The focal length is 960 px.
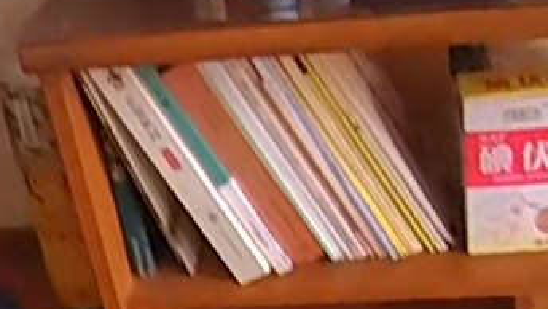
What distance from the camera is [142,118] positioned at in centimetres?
72.9

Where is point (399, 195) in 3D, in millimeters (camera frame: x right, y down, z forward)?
(102, 33, 782)

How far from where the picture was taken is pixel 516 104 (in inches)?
28.32

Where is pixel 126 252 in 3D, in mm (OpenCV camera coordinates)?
(-124, 82, 810)

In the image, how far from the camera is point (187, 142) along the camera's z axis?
0.74 m

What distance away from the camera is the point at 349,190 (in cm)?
77.7

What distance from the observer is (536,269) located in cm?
75.7

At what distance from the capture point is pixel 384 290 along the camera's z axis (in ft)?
2.50

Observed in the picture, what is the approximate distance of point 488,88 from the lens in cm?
72.7

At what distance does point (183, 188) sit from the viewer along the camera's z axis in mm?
754

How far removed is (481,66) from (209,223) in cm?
25.5

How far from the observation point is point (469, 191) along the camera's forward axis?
2.472ft

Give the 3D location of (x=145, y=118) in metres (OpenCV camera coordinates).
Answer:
(-0.097, -0.027, 0.730)

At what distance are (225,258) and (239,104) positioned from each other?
0.13 metres
